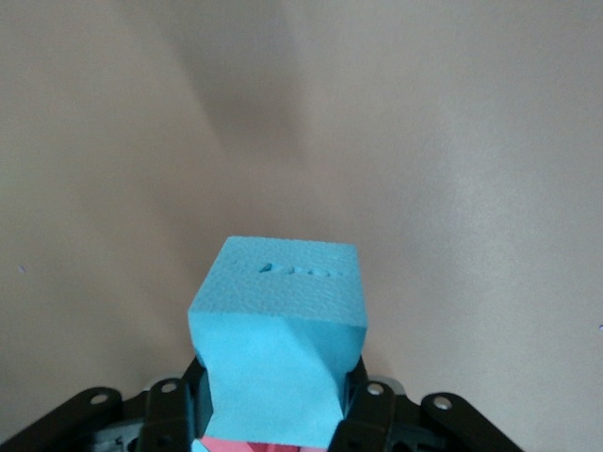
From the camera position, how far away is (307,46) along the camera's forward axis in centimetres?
24.1

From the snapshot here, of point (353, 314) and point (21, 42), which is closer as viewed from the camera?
point (353, 314)

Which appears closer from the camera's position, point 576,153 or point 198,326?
point 198,326

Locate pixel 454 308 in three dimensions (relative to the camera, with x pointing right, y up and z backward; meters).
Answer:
(0.137, -0.071, -0.331)

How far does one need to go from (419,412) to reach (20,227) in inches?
16.43

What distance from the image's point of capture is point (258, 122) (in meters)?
0.273

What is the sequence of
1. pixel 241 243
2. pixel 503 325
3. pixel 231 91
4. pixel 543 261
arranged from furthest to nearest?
pixel 503 325 → pixel 543 261 → pixel 231 91 → pixel 241 243

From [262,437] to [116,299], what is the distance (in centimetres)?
32.2

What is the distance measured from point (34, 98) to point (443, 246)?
0.354m

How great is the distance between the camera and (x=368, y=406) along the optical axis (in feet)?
0.350

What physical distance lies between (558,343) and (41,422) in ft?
1.274

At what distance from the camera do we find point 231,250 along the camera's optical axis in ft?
0.504

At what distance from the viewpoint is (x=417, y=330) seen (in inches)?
13.85

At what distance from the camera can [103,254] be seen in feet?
1.207

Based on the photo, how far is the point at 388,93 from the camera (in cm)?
24.8

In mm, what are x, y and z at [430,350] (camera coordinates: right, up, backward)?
(125, -121, -363)

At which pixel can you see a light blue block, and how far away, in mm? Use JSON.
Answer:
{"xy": [278, 344], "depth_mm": 120}

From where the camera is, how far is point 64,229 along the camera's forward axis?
1.178ft
